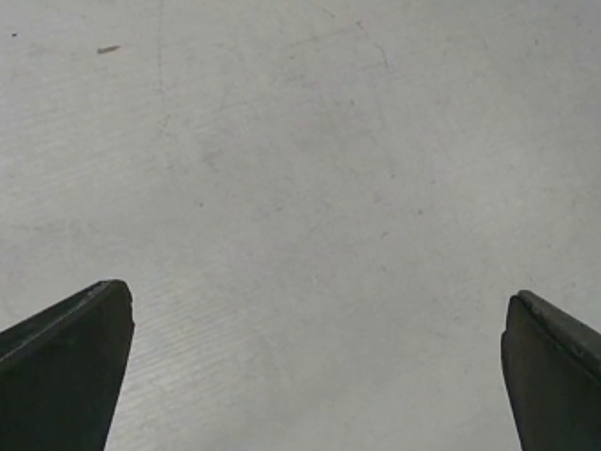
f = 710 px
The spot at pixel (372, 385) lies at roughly 355mm from the camera.
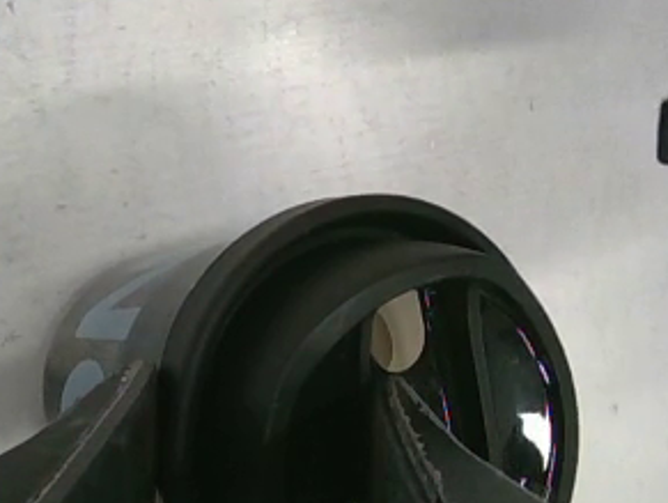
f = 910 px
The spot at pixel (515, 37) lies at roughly 332mm from the camera.
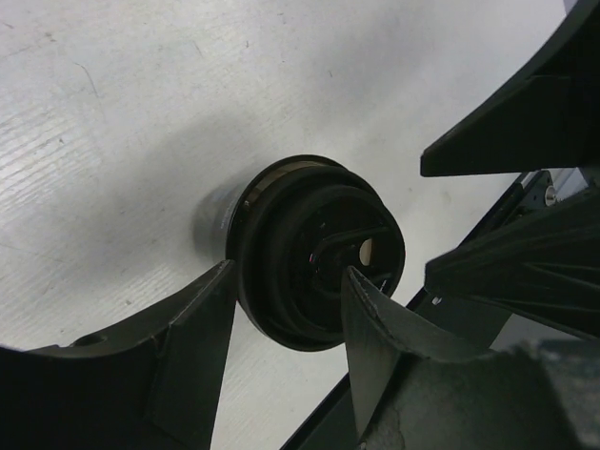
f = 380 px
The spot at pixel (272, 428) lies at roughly 291mm from the camera.
